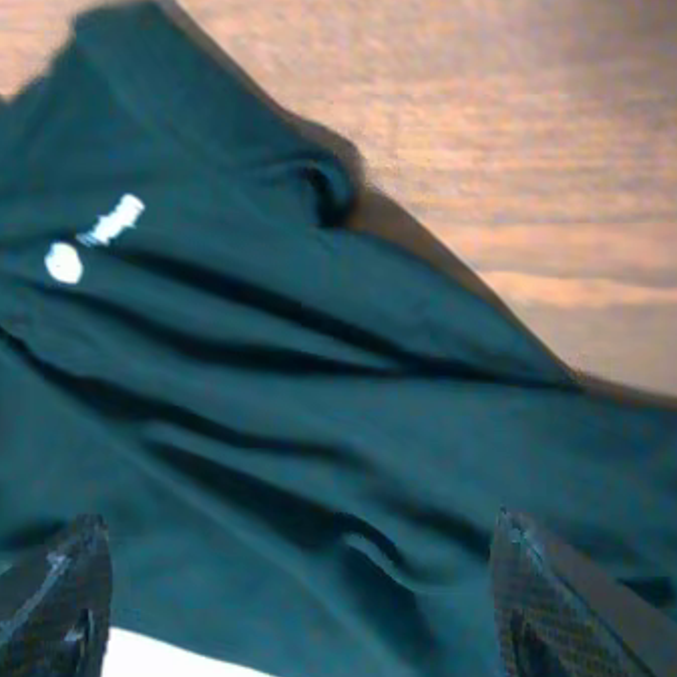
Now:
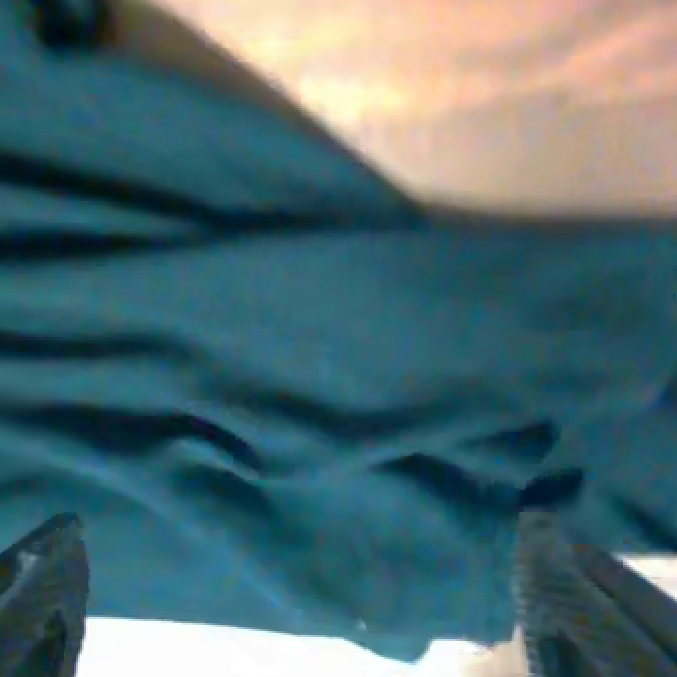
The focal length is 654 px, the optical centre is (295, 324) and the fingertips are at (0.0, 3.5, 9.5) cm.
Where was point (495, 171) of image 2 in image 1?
[639, 359]
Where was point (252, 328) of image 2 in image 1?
[421, 453]
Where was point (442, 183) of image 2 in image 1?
[594, 363]
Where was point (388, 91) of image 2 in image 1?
[558, 289]
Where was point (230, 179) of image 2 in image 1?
[422, 333]
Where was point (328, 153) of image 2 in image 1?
[506, 326]
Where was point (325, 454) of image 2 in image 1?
[465, 570]
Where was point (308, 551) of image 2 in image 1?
[440, 659]
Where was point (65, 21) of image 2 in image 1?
[326, 203]
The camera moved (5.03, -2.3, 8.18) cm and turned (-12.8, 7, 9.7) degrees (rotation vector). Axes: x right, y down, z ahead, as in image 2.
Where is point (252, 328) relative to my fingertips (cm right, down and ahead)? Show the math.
Same point in image 1: (421, 453)
Lens distortion: small
Without the rotation = (421, 453) rotated by (12.8, -7, -9.7) degrees = (345, 289)
Disparity in x = 345 - 252 = 93 px
Pixels from centre = 345 - 295 = 50 px
Depth = (focal length * move right - pixels from centre * move ahead) / disparity = (654 * 5.03 - 50 * 8.18) / 93 = (3289.62 - 409) / 93 = 2880.62 / 93 = 31.0 cm
Right of the camera = (x - centre x) * depth / focal length = (252 - 295) * 31.0 / 654 = -2.0 cm
Down from the camera = (y - centre y) * depth / focal length = (328 - 324) * 31.0 / 654 = 0.2 cm
From the fingertips = (right, down, depth) - fingertips = (-2.0, 0.2, 31.0) - (0.0, 3.5, 9.5) = (-2.0, -3.3, 21.5) cm
Would closing now pinch that exact spot? no
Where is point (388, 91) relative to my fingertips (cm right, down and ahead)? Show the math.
Same point in image 1: (558, 289)
Lens distortion: small
Without the rotation = (558, 289) rotated by (12.8, -7, -9.7) degrees = (457, 105)
Disparity in x = 457 - 388 = 69 px
Pixels from centre = 457 - 295 = 162 px
Depth = (focal length * move right - pixels from centre * move ahead) / disparity = (654 * 5.03 - 162 * 8.18) / 69 = (3289.62 - 1325.16) / 69 = 1964.46 / 69 = 28.5 cm
Right of the camera = (x - centre x) * depth / focal length = (388 - 295) * 28.5 / 654 = 4.1 cm
Down from the camera = (y - centre y) * depth / focal length = (91 - 324) * 28.5 / 654 = -10.2 cm
From the fingertips = (right, down, depth) - fingertips = (4.1, -10.2, 28.5) - (0.0, 3.5, 9.5) = (4.1, -13.7, 19.0) cm
Would closing now pinch that exact spot? no
